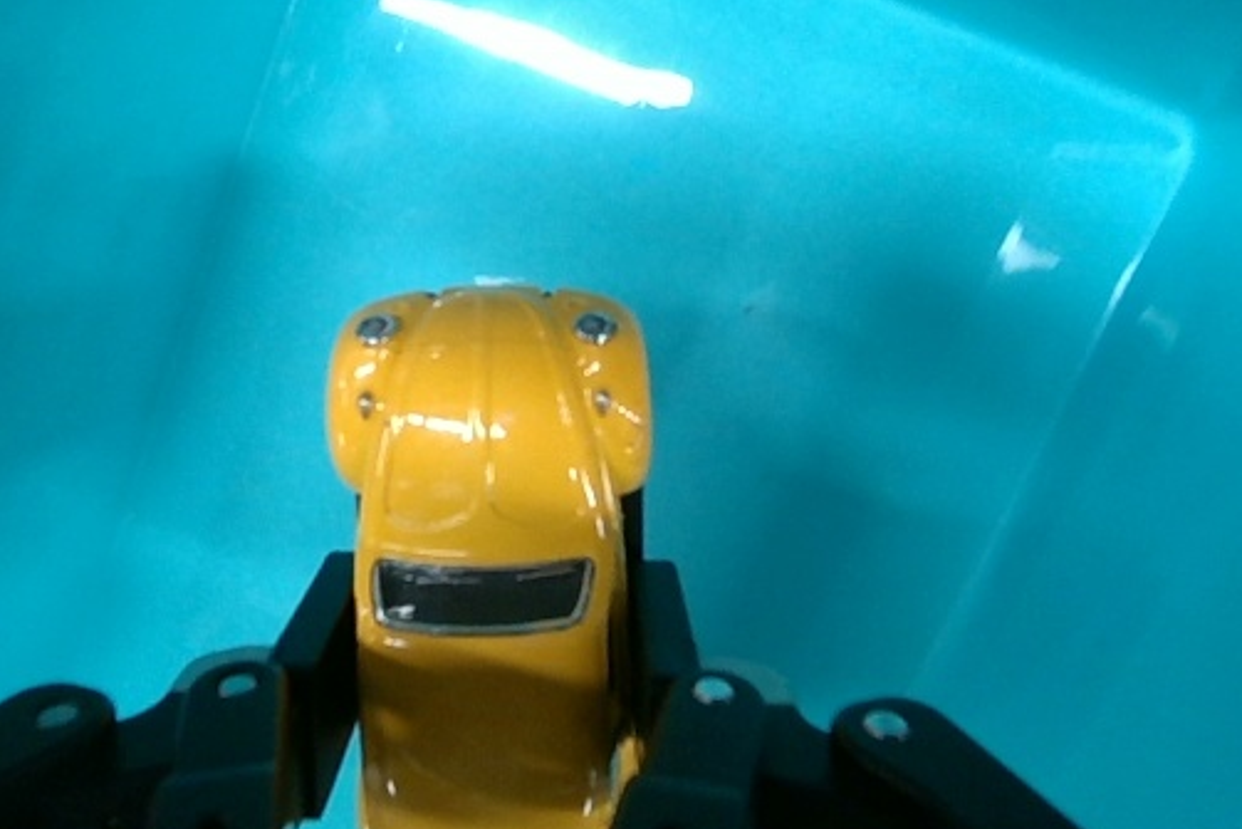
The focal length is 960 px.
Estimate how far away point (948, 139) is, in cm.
23.0
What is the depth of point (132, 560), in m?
0.262
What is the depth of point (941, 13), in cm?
22.3
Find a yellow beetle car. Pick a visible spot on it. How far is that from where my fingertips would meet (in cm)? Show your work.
Where the fingertips would meet: pixel (499, 645), depth ≈ 16.4 cm
Yellow beetle car: pixel (488, 409), depth ≈ 13.4 cm
Ahead = object depth − fingertip depth = 13.4 − 16.4 = -3.0 cm
Right of the fingertips ≈ 0.0 cm
Down from the fingertips ≈ -4.5 cm
Straight-line distance = √(ahead² + right² + down²) = √((-3.0)² + 0.0² + (-4.5)²) = 5.4 cm
